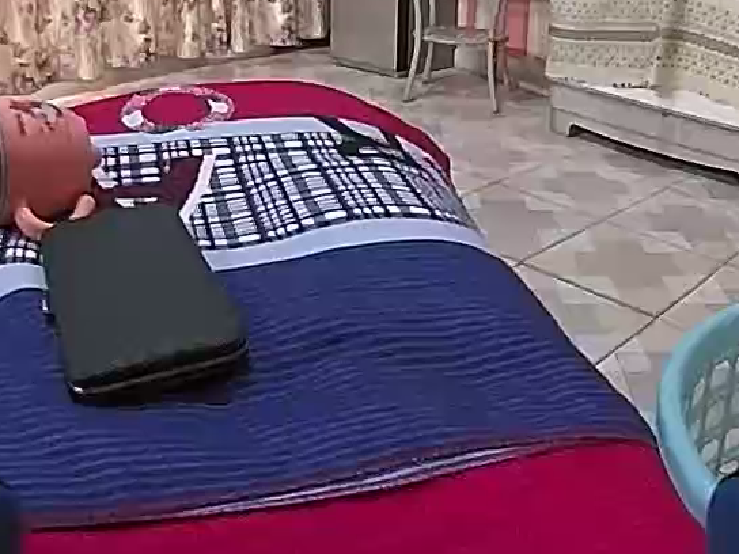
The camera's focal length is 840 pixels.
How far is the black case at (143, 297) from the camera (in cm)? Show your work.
True size: about 8.1 cm
Edges: (52, 321), (219, 278)
Apparent size = sqrt((219 - 52)^2 + (321 - 278)^2) = 172 px
Distance from the camera = focal length * true size / apparent size = 840 * 8.1 / 172 = 39.6 cm
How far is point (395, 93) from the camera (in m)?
2.73
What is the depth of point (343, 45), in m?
3.12
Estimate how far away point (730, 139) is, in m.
1.95
